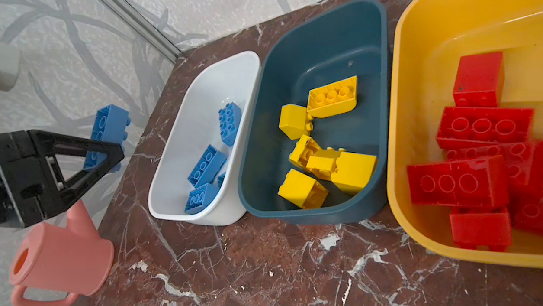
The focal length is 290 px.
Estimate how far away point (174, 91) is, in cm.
68.6
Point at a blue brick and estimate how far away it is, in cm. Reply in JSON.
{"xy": [231, 114], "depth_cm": 46.7}
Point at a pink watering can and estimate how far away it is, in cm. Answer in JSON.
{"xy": [64, 260], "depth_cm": 47.9}
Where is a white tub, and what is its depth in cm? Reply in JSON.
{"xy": [225, 83], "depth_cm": 50.1}
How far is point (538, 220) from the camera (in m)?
0.199
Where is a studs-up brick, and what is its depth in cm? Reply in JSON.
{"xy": [332, 99], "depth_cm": 35.5}
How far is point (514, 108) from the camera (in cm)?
25.5
